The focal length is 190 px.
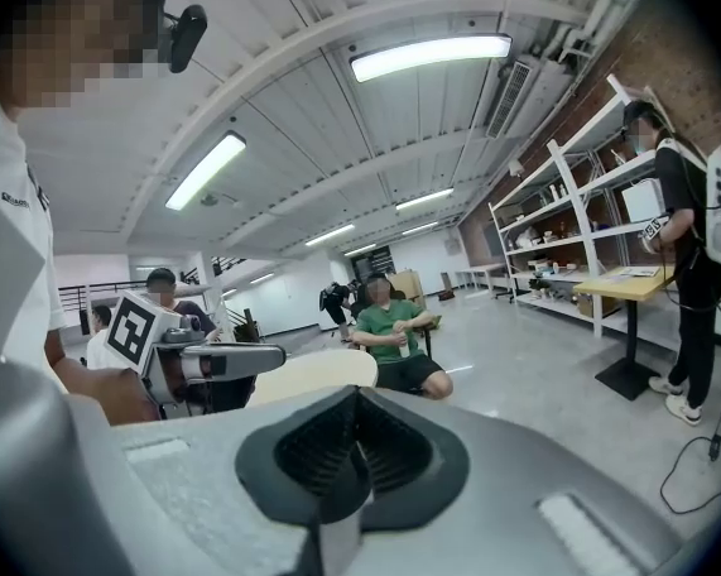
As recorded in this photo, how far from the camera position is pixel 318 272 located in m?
4.768

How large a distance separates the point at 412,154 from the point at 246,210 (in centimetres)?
261.4

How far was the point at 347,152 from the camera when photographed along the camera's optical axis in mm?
2165

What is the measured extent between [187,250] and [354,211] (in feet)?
11.071

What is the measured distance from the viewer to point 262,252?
4.285 m

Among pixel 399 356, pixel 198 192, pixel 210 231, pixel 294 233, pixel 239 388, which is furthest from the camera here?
pixel 294 233

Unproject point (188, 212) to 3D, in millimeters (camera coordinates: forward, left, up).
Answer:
(2059, 2425, 1084)

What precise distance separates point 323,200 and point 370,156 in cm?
117.5

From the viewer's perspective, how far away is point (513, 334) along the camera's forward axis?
202.4 cm

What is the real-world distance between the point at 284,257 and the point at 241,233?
1.648 metres

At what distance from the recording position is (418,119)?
178.6 cm

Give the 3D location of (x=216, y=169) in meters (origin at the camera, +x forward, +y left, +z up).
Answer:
(1.271, 1.243, 1.035)

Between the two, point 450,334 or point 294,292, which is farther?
point 294,292

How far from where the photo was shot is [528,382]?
1.143 meters

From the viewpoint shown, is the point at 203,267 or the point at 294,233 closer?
the point at 203,267

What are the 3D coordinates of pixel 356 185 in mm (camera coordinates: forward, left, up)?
(3021, 61, 1749)

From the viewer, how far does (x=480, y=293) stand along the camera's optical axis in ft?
14.215

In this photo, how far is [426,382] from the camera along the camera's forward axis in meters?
1.033

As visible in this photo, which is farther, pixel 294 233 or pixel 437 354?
pixel 294 233

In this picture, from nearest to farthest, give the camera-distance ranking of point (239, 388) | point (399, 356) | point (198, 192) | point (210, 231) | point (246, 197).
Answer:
point (239, 388) → point (399, 356) → point (198, 192) → point (246, 197) → point (210, 231)

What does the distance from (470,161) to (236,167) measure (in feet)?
12.257

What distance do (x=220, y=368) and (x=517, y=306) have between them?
13.164ft

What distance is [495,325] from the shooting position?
2.505m
